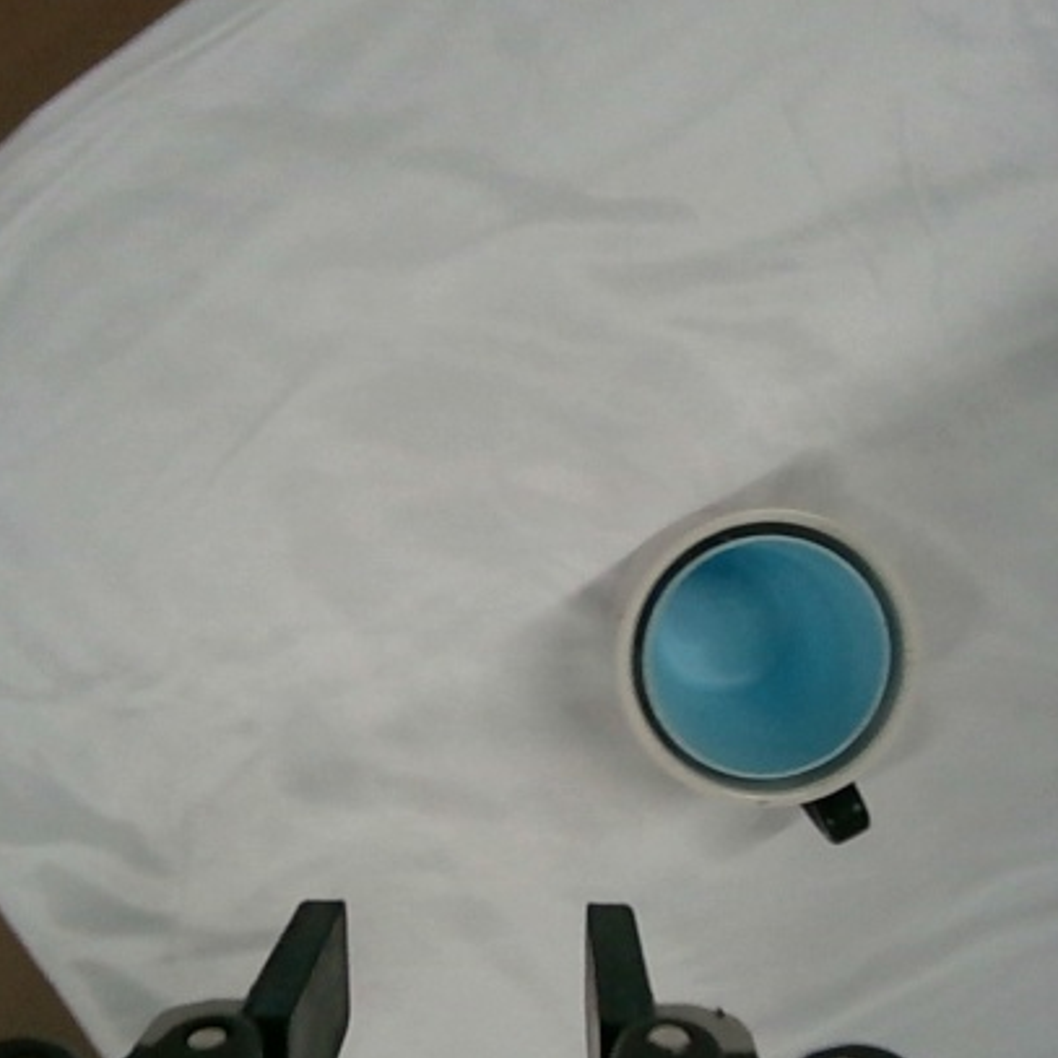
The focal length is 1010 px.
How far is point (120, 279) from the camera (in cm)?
37.1
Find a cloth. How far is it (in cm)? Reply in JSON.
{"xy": [201, 508], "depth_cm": 38.7}
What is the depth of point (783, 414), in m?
0.38
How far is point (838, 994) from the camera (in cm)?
41.3
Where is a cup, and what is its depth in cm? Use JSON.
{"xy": [762, 651], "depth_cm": 38.6}
